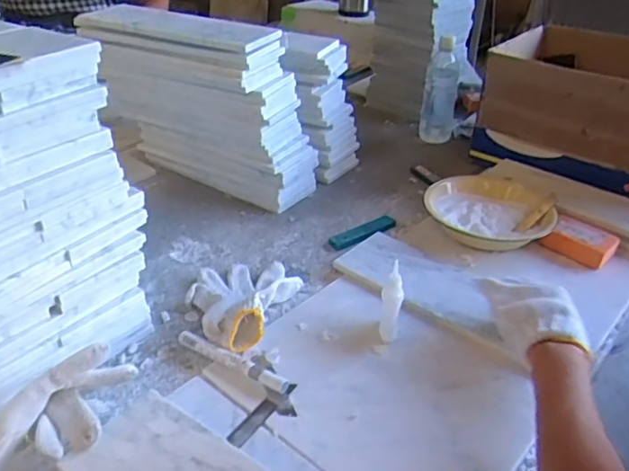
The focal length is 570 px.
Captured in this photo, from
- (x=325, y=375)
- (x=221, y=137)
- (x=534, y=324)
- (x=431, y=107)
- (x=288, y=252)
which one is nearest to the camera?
(x=534, y=324)

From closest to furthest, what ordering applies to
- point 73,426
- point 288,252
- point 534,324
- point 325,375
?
point 73,426
point 534,324
point 325,375
point 288,252

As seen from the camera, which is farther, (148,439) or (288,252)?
(288,252)

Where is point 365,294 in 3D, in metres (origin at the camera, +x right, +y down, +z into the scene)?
(0.064, 0.073, 0.713)

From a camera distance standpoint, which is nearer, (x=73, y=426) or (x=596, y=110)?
(x=73, y=426)

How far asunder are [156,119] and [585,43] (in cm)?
88.2

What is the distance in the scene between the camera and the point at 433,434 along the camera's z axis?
1.814 feet

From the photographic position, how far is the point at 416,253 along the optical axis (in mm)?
785

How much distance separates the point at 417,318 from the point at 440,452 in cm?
17.1

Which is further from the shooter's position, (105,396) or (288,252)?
(288,252)

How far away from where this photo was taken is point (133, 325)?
64.3 cm

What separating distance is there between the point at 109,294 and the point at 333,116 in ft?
1.699

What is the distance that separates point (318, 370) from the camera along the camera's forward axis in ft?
2.023

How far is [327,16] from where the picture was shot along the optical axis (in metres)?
1.506

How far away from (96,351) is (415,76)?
869 mm

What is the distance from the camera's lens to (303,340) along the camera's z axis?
25.69 inches

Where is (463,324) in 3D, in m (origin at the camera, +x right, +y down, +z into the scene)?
(0.175, 0.105, 0.669)

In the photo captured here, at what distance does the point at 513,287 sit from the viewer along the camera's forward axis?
0.599m

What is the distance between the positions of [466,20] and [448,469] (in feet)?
3.021

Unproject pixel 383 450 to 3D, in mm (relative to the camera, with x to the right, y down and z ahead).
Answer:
(65, 202, 537)

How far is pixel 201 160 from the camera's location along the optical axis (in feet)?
3.143

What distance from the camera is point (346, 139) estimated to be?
1.006m

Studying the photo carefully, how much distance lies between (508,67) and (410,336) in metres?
0.496
